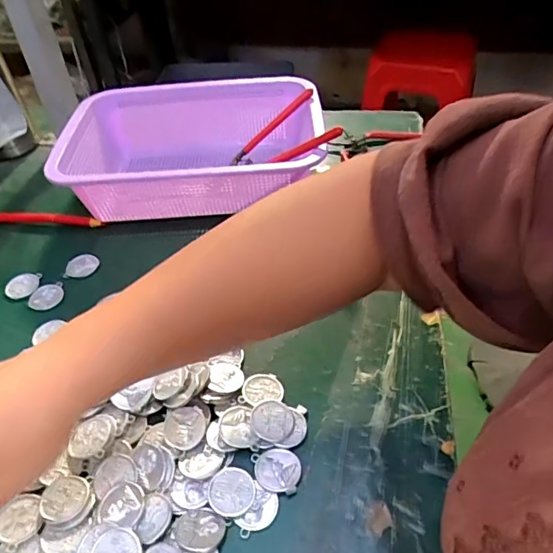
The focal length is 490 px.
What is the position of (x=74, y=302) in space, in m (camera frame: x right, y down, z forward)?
(-0.180, 0.023, 0.434)

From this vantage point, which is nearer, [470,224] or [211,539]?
[470,224]

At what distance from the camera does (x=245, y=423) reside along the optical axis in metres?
0.33

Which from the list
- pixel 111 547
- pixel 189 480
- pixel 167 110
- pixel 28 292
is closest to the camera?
pixel 111 547

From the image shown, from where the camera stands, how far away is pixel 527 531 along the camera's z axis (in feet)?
0.63

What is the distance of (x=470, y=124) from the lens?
247 millimetres

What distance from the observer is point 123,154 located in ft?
1.92

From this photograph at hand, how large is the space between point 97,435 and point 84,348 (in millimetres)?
114

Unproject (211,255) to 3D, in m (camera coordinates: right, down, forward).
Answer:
(-0.036, -0.012, 0.269)

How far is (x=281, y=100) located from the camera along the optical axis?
0.57 metres

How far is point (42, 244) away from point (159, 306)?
0.29m

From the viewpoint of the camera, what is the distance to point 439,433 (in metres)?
0.33

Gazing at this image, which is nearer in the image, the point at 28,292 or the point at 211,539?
the point at 211,539

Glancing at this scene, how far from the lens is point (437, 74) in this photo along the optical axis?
1474 millimetres

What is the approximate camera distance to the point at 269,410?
13.18 inches

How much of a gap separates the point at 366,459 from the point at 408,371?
7.9 centimetres

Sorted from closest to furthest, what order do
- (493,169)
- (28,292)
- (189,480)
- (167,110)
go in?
(493,169) < (189,480) < (28,292) < (167,110)

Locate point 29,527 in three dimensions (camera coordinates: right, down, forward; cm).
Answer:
(-15.0, 15.3, 29.7)

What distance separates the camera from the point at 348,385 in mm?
359

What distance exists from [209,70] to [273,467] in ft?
5.81

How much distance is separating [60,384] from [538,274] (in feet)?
0.77

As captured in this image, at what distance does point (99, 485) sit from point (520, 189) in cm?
29.3

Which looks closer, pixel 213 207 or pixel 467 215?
pixel 467 215
